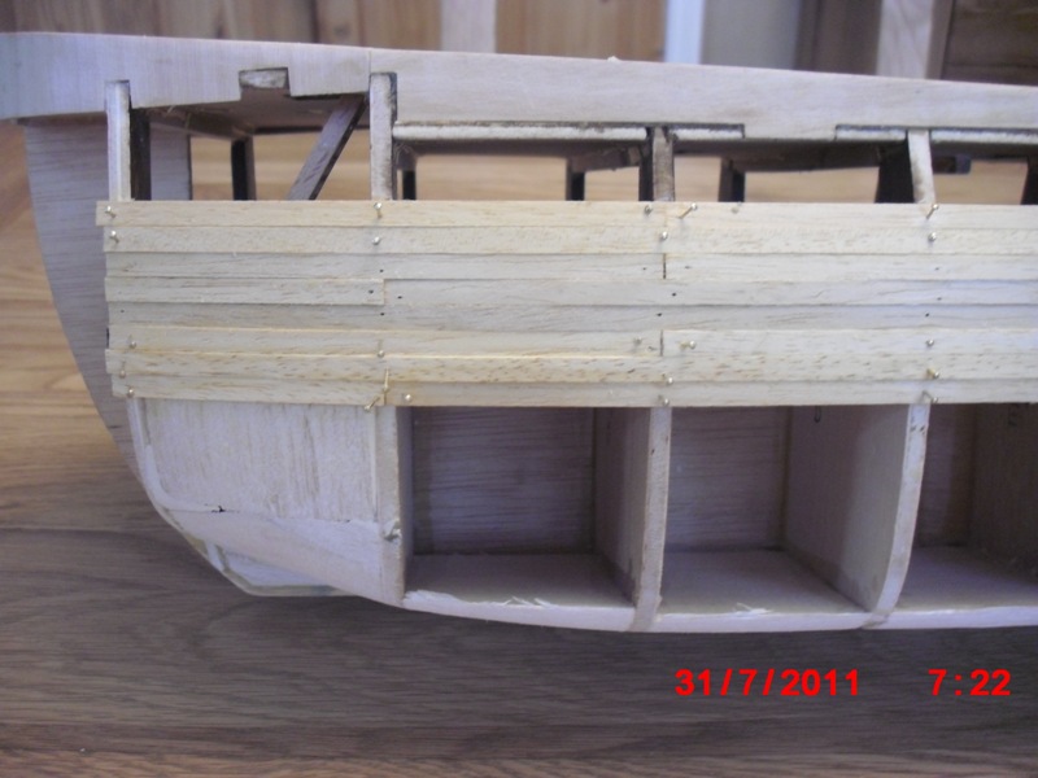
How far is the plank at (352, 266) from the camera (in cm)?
26.6
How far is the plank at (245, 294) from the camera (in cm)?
26.7
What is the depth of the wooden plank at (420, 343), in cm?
26.6
